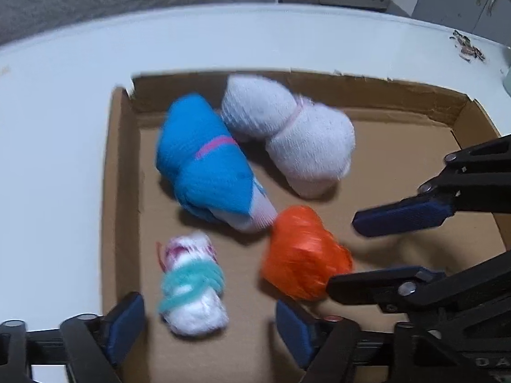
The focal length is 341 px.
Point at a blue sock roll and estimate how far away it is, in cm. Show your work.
Pixel: (208, 172)
Edge pixels: (172, 189), (238, 146)
Size in pixels = √((238 − 172)² + (189 − 146)²) = 79 px
True size ≈ 4.3 cm
Depth = focal length × true size / size in pixels = 341 × 4.3 / 79 = 18.6 cm
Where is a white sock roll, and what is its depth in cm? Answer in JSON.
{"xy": [298, 141], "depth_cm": 17.9}
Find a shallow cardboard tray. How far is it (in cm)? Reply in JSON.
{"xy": [117, 199], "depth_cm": 16.6}
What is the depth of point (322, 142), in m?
0.18
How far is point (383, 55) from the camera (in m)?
0.31
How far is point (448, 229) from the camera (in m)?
0.21
